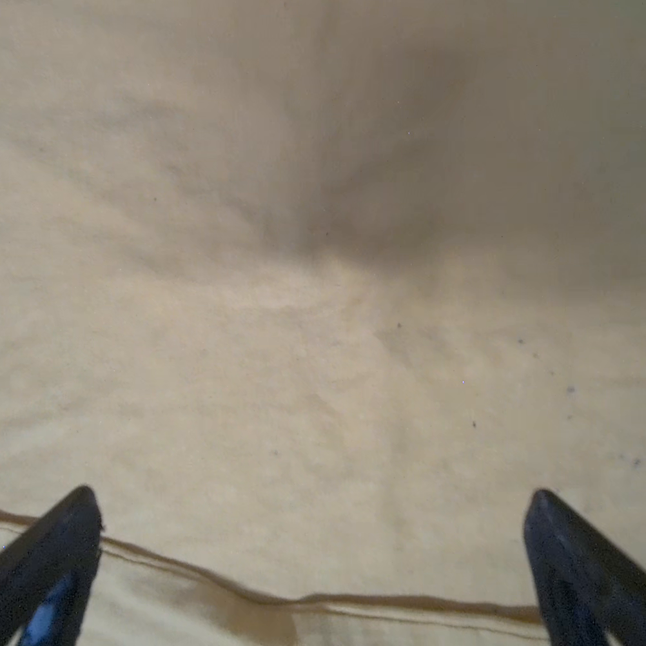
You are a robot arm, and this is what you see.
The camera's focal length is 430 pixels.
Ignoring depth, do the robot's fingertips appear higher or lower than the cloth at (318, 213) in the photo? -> In the photo, the robot's fingertips appear lower than the cloth at (318, 213).
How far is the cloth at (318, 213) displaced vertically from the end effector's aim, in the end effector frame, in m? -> Jog 0.031 m up.
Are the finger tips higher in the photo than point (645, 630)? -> Yes.
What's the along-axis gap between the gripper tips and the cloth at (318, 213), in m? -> That'd be 0.087 m.
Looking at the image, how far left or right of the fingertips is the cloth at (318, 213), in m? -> Roughly 0.004 m left.
